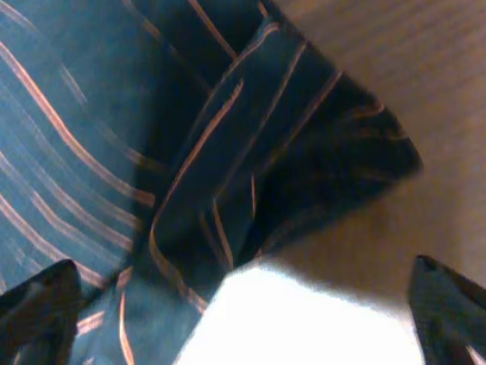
Robot, is the cloth seen at (151, 128) under 0.03 m from your finger tips? True or false?
=> false
